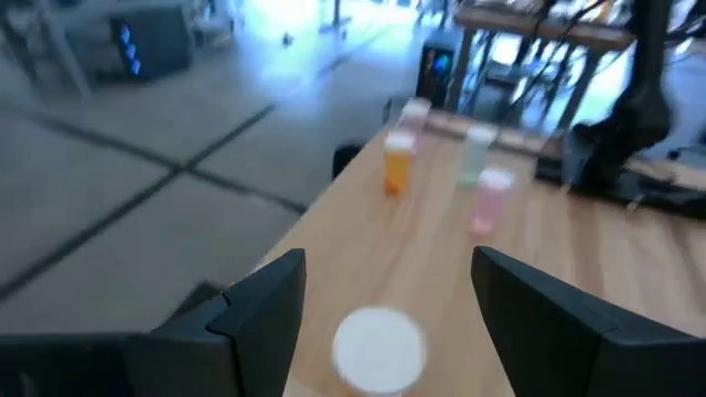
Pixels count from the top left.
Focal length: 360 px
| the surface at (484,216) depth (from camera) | 0.325 meters |
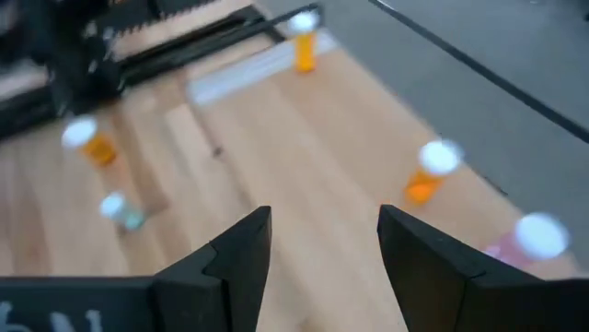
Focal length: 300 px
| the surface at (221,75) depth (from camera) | 0.360 meters |
